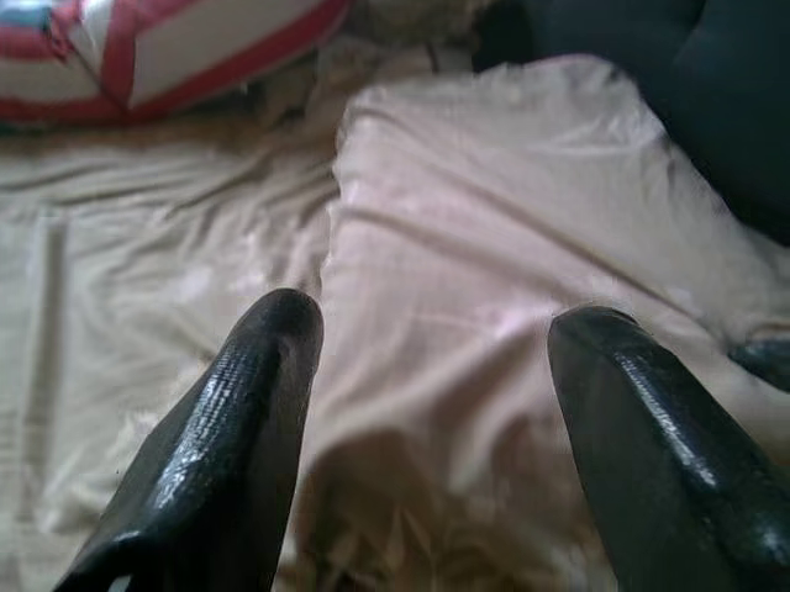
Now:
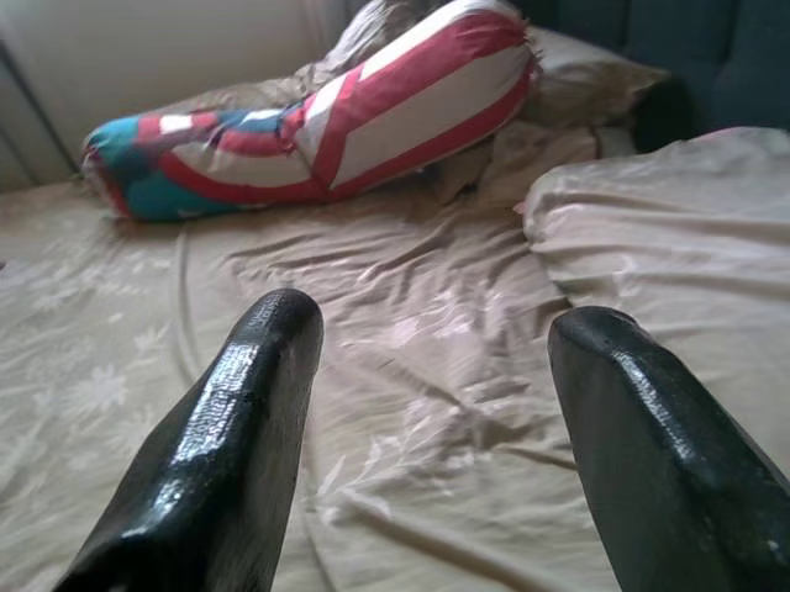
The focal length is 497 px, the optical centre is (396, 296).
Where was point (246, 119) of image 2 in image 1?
[3, 9]
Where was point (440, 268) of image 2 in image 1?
[247, 206]
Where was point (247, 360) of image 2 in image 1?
on the gripper
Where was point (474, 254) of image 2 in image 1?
[289, 190]
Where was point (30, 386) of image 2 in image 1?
out of view
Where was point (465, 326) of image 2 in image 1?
[262, 276]
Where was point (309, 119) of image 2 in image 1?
[86, 15]
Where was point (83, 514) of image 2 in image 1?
out of view
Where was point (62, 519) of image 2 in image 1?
out of view
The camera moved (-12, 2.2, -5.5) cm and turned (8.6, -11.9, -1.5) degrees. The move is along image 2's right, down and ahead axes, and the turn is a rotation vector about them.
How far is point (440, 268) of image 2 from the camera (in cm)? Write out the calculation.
In image 1: (247, 206)
Lens distortion: small
Without the rotation = (247, 206) rotated by (-8.6, 11.9, 1.5) degrees = (357, 281)
Shift in x = 357 - 440 = -83 px
Pixels from centre = 357 - 396 = -39 px
Depth = (focal length · move right - pixels from centre · move ahead) / shift = (497 · (-12) - (-39) · (-5.5)) / (-83) = (-5964 - 214.5) / (-83) = -6178.5 / (-83) = 74.4 cm
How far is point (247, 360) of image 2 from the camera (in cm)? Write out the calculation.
In image 1: it moves with the camera, so can't triangulate
Estimated depth ≈ 7.1 cm
